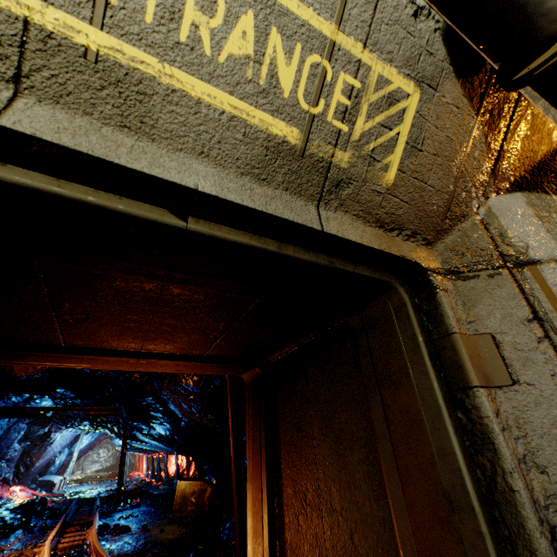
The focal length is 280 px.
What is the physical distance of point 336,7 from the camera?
88 centimetres

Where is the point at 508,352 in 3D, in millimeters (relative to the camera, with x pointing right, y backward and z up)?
(844, -1021, -270)

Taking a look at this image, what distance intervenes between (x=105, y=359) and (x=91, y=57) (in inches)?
68.7

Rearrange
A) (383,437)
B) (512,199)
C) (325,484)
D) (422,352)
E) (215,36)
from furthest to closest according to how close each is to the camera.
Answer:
(325,484) > (512,199) > (383,437) > (422,352) > (215,36)

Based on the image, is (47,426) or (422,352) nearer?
(422,352)

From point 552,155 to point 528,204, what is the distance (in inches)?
15.5

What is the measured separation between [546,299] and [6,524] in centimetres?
1429

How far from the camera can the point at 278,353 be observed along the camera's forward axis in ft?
7.00

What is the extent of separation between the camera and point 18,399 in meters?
11.7

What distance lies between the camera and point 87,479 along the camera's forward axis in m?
28.2

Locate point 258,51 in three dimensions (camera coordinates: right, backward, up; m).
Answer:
(-0.06, -0.82, 0.67)

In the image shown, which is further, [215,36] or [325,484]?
[325,484]

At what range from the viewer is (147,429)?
488 inches

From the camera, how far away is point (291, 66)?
868 millimetres

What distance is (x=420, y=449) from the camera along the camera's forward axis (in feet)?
3.34

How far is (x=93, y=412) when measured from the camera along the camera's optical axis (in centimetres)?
1195

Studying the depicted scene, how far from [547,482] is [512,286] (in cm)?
67

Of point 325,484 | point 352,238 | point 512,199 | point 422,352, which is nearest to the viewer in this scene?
point 352,238

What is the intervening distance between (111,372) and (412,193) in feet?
36.2

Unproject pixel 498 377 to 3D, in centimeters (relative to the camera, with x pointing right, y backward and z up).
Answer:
(78, -99, -35)

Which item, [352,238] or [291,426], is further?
[291,426]

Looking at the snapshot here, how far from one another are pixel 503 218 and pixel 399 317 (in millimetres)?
702

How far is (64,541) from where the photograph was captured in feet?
22.4
